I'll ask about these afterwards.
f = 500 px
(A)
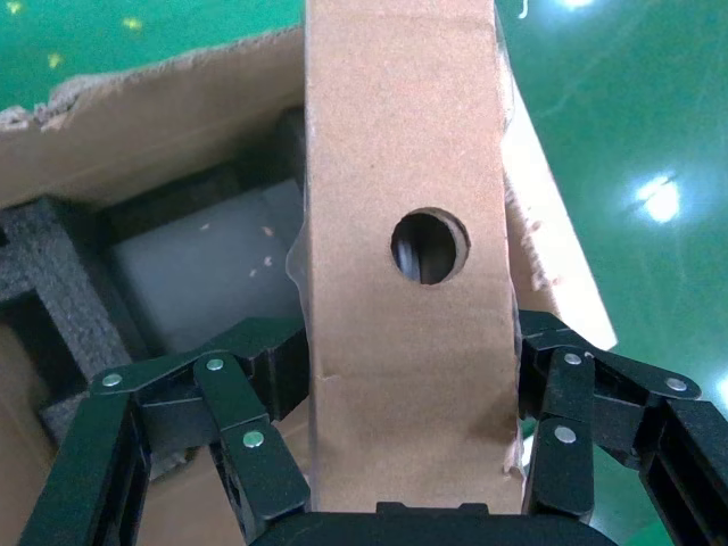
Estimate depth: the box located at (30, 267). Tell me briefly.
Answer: The box located at (30, 267) sits 16.0in from the camera.
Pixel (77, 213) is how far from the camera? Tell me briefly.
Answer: In this image, the depth of pixel (77, 213) is roughly 18.3in.
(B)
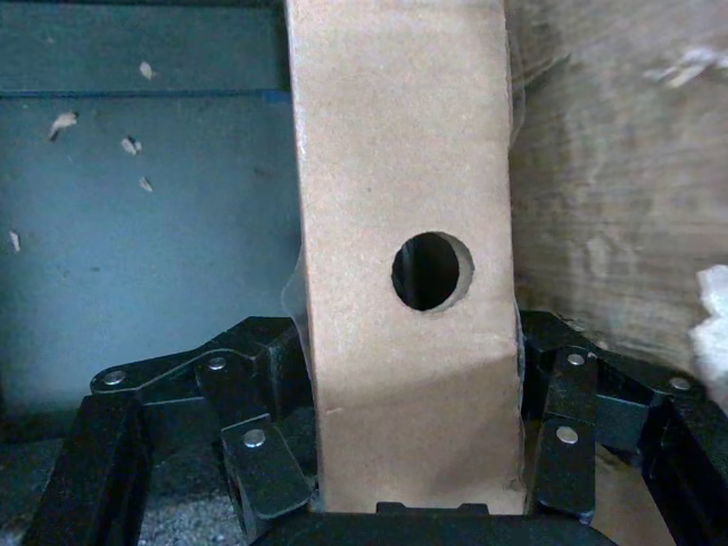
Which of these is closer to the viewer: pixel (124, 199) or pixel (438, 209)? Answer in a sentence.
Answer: Of pixel (124, 199) and pixel (438, 209), the one in front from the camera's view is pixel (438, 209).
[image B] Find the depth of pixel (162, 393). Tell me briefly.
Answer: The distance from the camera to pixel (162, 393) is 4.2in.
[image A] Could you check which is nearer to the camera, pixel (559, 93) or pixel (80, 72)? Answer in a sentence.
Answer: Checking pixel (559, 93) against pixel (80, 72), the one with less depth is pixel (80, 72).
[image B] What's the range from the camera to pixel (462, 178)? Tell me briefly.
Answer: By my estimate, pixel (462, 178) is 4.6in from the camera.
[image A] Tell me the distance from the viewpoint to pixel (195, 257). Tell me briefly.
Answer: The range from the camera to pixel (195, 257) is 21.6in.
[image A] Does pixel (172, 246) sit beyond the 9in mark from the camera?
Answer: yep
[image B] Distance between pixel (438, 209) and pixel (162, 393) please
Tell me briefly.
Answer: A string stretched from pixel (438, 209) to pixel (162, 393) would measure 2.9in.
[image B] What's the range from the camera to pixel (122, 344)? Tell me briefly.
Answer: Measured from the camera, pixel (122, 344) is 11.1in away.
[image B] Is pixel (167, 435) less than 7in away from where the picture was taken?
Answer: yep
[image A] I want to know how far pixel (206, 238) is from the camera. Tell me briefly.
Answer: The scene depth at pixel (206, 238) is 21.7in.
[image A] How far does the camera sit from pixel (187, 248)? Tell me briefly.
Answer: Measured from the camera, pixel (187, 248) is 21.5in away.
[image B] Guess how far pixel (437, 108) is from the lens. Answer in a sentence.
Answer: Relative to the camera, pixel (437, 108) sits at a depth of 4.6in.
